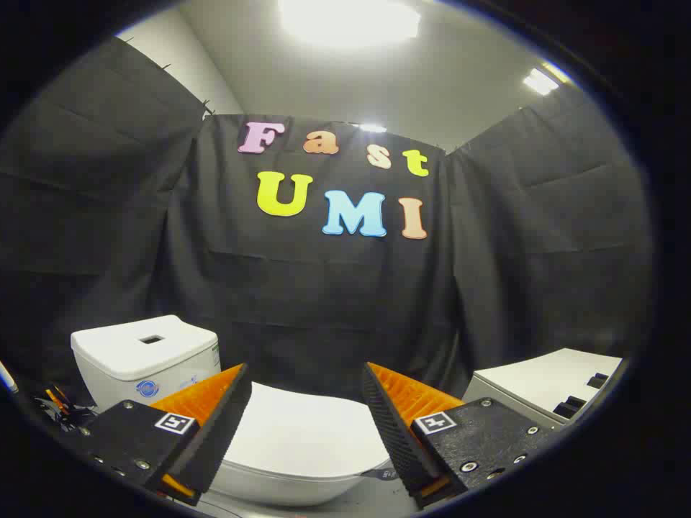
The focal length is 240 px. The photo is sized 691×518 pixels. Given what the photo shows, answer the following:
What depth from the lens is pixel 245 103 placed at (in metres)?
2.403

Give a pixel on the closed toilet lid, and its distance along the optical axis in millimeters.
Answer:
[306,439], 326 millimeters

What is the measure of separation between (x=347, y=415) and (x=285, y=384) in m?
0.697

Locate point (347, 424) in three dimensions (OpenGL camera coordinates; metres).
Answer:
(0.020, -0.405, -0.390)

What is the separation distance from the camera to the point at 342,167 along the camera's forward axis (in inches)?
55.55

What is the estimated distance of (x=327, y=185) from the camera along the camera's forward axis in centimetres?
135.0

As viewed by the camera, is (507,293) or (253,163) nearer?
(507,293)

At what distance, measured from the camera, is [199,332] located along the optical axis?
0.435 meters

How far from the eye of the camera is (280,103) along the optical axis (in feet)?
7.941

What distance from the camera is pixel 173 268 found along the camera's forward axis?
2.991 ft

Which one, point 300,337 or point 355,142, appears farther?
point 355,142

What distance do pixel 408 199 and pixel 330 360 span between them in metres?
1.169

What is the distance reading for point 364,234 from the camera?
1.316m

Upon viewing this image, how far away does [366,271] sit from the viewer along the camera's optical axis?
4.108 feet

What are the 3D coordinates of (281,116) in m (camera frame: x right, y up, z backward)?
(-0.427, 1.215, -1.399)

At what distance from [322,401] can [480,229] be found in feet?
4.020

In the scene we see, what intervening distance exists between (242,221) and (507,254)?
1371 mm

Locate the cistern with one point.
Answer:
[145,360]

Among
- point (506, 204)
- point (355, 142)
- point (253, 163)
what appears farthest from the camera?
point (355, 142)
